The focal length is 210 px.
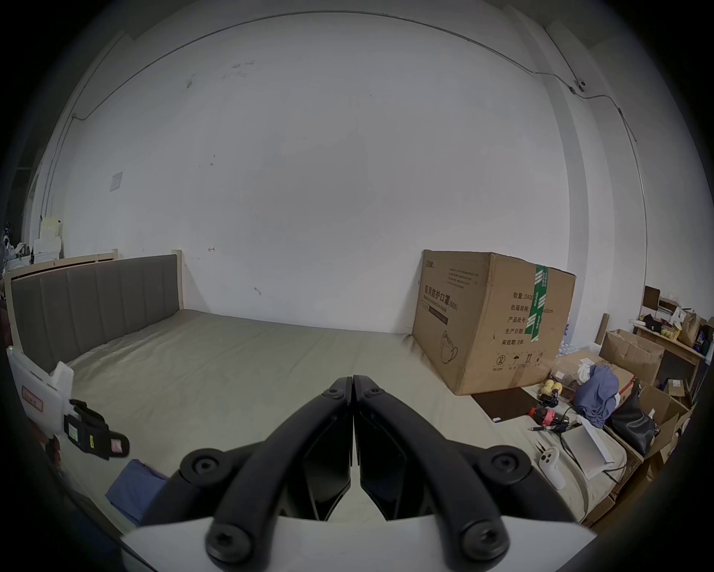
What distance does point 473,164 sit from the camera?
1.063 m

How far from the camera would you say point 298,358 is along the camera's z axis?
799 mm

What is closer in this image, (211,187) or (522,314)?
(522,314)

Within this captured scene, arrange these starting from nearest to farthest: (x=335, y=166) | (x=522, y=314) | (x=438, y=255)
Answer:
(x=522, y=314)
(x=438, y=255)
(x=335, y=166)

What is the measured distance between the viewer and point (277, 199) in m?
1.062

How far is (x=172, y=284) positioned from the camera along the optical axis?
99.1 centimetres

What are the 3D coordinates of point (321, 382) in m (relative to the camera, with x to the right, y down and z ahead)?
(-0.121, 0.322, 0.662)

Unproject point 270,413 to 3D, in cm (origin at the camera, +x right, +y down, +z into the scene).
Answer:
(-23.4, 34.2, 47.6)

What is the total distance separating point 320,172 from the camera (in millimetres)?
1049

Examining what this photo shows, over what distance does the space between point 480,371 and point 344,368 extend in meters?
0.501

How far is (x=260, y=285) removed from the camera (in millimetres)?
1138

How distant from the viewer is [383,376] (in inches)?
29.25

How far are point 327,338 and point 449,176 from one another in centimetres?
115.7

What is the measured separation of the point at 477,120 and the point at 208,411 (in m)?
2.001

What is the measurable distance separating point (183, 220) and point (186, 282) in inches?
16.00

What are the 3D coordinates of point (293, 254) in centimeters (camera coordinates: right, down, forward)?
(-35.0, -17.5, 112.2)

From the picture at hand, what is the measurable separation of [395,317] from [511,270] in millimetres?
747

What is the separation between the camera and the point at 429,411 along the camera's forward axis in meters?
0.549

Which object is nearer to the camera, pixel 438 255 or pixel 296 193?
pixel 438 255

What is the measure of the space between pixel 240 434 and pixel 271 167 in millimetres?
1243

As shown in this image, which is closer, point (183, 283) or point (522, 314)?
point (522, 314)

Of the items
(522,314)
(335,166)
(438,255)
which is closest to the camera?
(522,314)

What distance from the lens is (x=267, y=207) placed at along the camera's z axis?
1.067 metres
